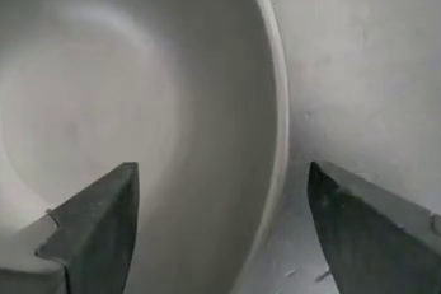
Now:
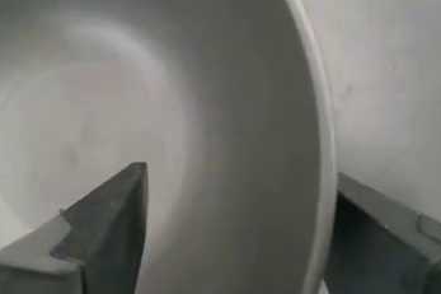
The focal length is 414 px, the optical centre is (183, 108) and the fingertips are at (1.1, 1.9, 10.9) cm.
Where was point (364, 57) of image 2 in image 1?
[338, 31]
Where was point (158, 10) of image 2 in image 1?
out of view
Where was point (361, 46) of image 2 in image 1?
[336, 20]
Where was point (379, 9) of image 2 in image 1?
out of view
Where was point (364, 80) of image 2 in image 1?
[339, 52]
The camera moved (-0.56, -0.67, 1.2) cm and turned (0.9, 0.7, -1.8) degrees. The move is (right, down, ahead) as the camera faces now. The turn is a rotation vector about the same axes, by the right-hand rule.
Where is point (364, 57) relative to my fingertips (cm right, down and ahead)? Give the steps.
Same point in image 1: (338, 31)
Lens distortion: small
Corrected for the turn = (338, 31) rotated by (-0.9, -0.7, 1.8) degrees = (334, 43)
Parallax in x = 334 - 364 = -30 px
Pixels from centre = 334 - 183 = 151 px
Depth = (focal length * move right - pixels from centre * move ahead) / parallax = (414 * (-0.56) - 151 * 1.2) / (-30) = (-231.84 - 181.2) / (-30) = -413.04 / (-30) = 13.8 cm
Right of the camera = (x - centre x) * depth / focal length = (364 - 183) * 13.8 / 414 = 6.0 cm
Down from the camera = (y - centre y) * depth / focal length = (57 - 108) * 13.8 / 414 = -1.7 cm
Offset = (right, down, depth) - fingertips = (6.0, -1.7, 13.8) - (1.1, 1.9, 10.9) = (4.9, -3.6, 2.9) cm
Between the fingers? no
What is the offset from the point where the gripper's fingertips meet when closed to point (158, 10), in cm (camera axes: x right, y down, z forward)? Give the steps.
Same point in image 1: out of view, so can't triangulate
Depth: about 12.0 cm
Right of the camera = (x - centre x) * depth / focal length = (158 - 183) * 12.0 / 414 = -0.7 cm
Down from the camera = (y - centre y) * depth / focal length = (10 - 108) * 12.0 / 414 = -2.8 cm
Offset = (right, down, depth) - fingertips = (-0.7, -2.8, 12.0) - (1.1, 1.9, 10.9) = (-1.8, -4.7, 1.1) cm
Between the fingers? no
